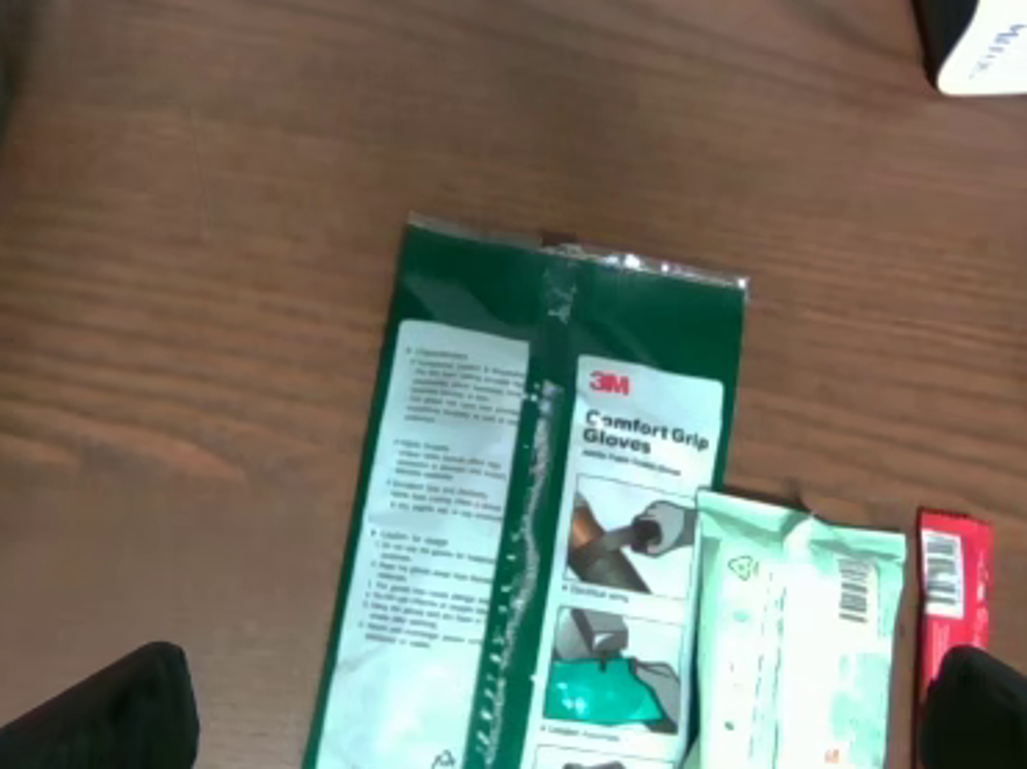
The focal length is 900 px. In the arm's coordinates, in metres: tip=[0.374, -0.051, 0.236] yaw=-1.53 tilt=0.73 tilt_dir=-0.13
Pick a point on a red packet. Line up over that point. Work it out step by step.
Red packet: at (953, 538)
Spot straight below the gripper: (450, 639)
Gap right in the image ≈ 0.198 m
Gap up in the image ≈ 0.039 m
Image right, in the arm's axes = (cos(yaw), sin(yaw)) = (cos(-1.53), sin(-1.53)) = (0.041, -0.999)
Image up, in the arm's axes = (-sin(yaw), cos(yaw)) = (0.999, 0.041)
Move = gap right · image right + gap up · image up = 0.198 · (0.041, -0.999) + 0.039 · (0.999, 0.041) = (0.047, -0.196) m
New position = tip + move = (0.374, -0.051) + (0.047, -0.196) = (0.421, -0.247) m
Distance to move = √(0.047² + (-0.196)²) = 0.202 m
Lined up already (within 0.02 m)? 0.202 ≥ 0.02, so no
